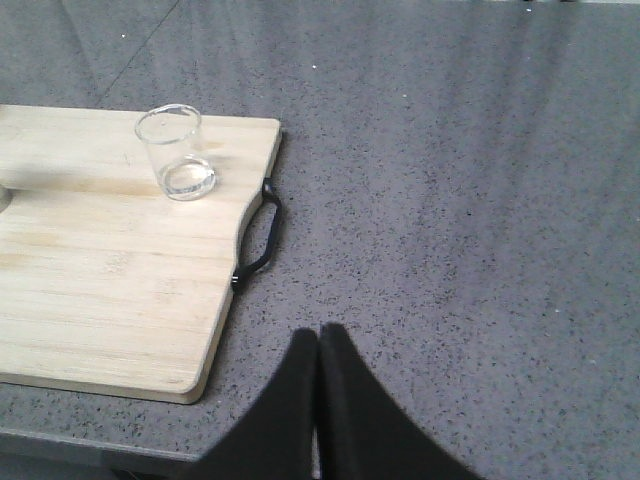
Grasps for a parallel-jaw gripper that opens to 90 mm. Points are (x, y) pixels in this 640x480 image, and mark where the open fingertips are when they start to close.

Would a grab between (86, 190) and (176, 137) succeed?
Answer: No

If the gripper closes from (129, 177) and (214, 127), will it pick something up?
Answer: Yes

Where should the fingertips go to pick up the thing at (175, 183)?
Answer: [[131, 163], [221, 140]]

